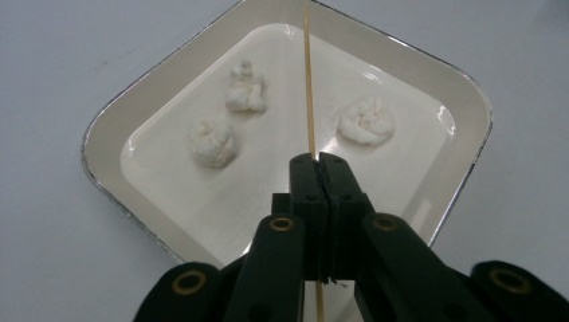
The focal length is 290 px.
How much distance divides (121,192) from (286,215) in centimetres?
8.7

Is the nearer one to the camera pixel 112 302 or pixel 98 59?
pixel 112 302

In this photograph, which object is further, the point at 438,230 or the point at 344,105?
the point at 344,105

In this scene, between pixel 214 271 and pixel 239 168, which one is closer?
pixel 214 271

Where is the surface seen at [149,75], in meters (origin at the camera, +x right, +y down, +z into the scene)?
(-0.068, -0.043, 0.145)

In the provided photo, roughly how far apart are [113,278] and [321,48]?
0.524 ft

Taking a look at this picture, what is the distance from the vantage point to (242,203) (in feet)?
0.436

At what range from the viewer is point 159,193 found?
0.443 feet

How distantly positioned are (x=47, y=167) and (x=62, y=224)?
34mm

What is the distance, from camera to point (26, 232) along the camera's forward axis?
129 mm

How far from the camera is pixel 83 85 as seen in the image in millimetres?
167

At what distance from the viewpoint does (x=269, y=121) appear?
152 mm

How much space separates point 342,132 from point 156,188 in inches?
3.65

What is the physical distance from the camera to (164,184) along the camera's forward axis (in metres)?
0.137

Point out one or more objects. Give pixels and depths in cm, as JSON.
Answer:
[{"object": "thin wooden skewer", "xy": [309, 81], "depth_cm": 16.5}]

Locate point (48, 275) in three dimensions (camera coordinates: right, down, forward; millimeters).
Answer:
(-99, 48, 121)

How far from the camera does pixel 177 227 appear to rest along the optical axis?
0.415 ft

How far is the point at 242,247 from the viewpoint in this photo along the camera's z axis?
12.4 cm
